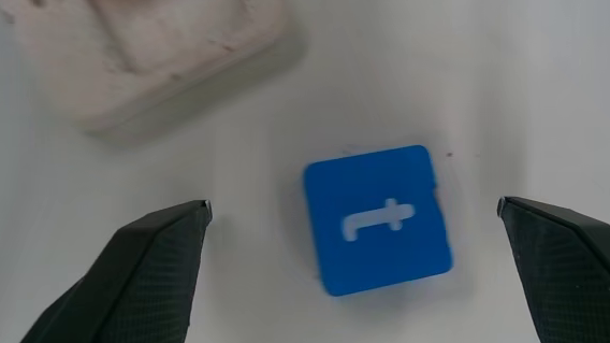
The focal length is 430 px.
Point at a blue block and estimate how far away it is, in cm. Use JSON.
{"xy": [375, 211], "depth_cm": 10.2}
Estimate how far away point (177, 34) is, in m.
0.11
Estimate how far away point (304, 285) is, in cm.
10.6
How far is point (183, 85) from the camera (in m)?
0.11
